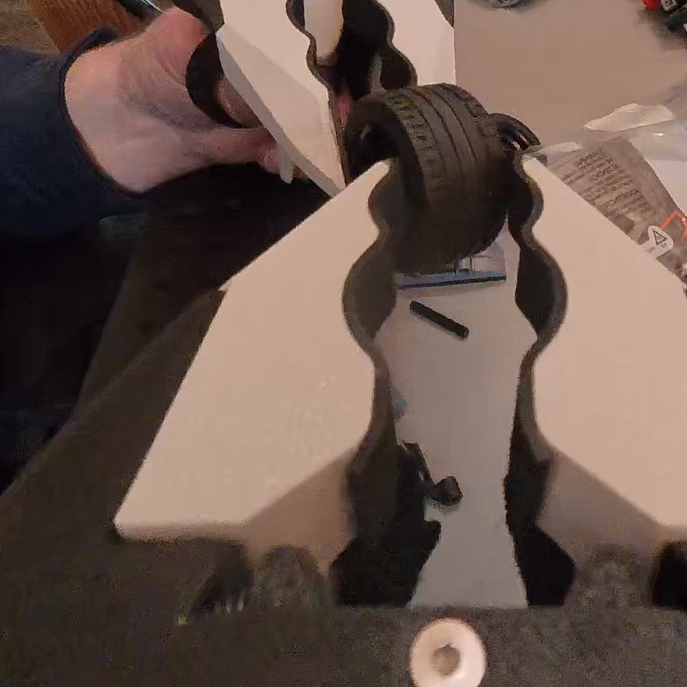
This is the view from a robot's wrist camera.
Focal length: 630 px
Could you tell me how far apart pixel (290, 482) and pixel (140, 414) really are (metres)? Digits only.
0.022
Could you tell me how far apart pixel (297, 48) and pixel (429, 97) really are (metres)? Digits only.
0.057
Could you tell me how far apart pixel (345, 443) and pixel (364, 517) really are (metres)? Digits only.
0.010
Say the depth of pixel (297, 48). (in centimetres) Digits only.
17.0
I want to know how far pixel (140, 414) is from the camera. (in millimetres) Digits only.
82
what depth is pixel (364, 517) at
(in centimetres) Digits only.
8.0
